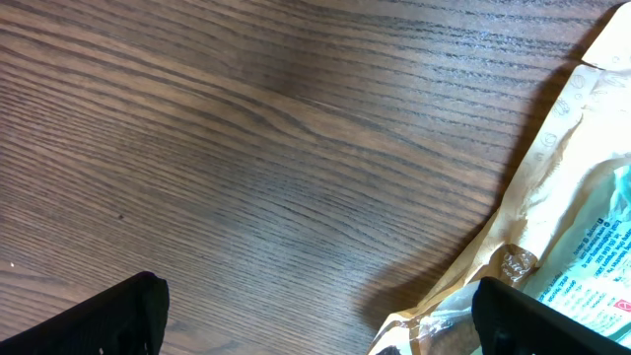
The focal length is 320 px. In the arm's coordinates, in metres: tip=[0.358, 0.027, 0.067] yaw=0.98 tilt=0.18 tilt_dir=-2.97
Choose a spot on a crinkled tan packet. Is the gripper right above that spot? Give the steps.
Crinkled tan packet: pixel (582, 144)
Going straight down, the gripper lands at: (333, 198)
Gap right in the image ≈ 0.108 m
Gap up in the image ≈ 0.034 m
Image right, in the arm's axes = (cos(yaw), sin(yaw)) = (cos(0.98), sin(0.98)) = (0.557, 0.830)
Image up, in the arm's axes = (-sin(yaw), cos(yaw)) = (-0.830, 0.557)
Move = gap right · image right + gap up · image up = 0.108 · (0.557, 0.830) + 0.034 · (-0.830, 0.557) = (0.032, 0.109) m
New position = tip + move = (0.358, 0.027) + (0.032, 0.109) = (0.390, 0.136) m
Length of the move = √(0.032² + 0.109²) = 0.114 m
Lined up (within 0.02 m)? 0.114 ≥ 0.02, so no
